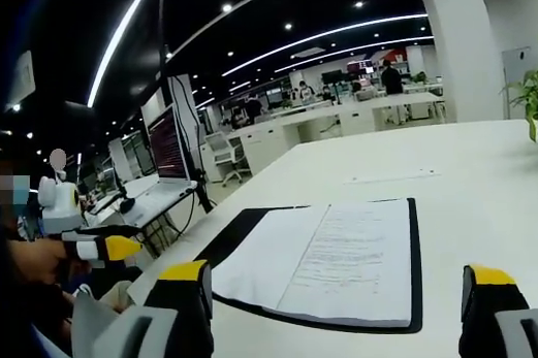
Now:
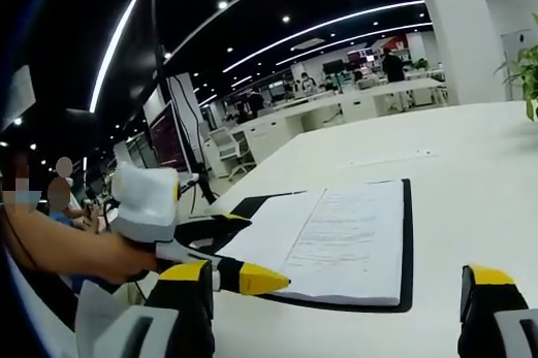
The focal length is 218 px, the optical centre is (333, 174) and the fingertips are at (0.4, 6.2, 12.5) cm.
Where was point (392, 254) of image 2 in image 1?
[402, 276]
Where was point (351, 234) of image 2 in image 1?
[359, 254]
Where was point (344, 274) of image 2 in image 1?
[353, 296]
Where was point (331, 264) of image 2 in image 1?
[340, 285]
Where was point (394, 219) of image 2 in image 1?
[402, 239]
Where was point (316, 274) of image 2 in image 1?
[324, 295]
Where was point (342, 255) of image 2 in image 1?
[350, 276]
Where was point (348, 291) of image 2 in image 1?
[358, 313]
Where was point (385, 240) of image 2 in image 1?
[394, 262]
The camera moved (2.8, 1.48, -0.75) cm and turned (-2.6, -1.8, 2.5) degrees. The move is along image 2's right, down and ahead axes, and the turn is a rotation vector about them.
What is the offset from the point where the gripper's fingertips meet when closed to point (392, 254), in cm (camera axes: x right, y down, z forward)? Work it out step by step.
Same point in image 1: (402, 276)
Lens distortion: too large to triangulate
Depth by eye ≈ 28.4 cm
Right of the camera ≈ 8.4 cm
Down from the camera ≈ 11.2 cm
Offset = (right, down, depth) - fingertips = (8.4, 11.2, 28.4) - (0.4, 6.2, 12.5) = (8.0, 5.0, 15.9) cm
Between the fingers? no
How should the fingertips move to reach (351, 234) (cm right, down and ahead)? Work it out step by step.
Same point in image 1: (359, 254)
Lens distortion: small
With the camera's turn undone = (359, 254) rotated by (2.6, 1.8, -2.5) degrees = (369, 242)
Disparity in x = 369 - 351 = 18 px
Pixels from centre = 369 - 333 = 36 px
Depth = (focal length × move right - pixels from centre × move ahead) / disparity = (218 × 2.8 - 36 × (-0.75)) / 18 = (610.4 - (-27)) / 18 = 637.4 / 18 = 35.4 cm
Right of the camera ≈ 3.1 cm
Down from the camera ≈ 10.1 cm
Offset = (right, down, depth) - fingertips = (3.1, 10.1, 35.4) - (0.4, 6.2, 12.5) = (2.7, 3.9, 22.9) cm
Between the fingers? no
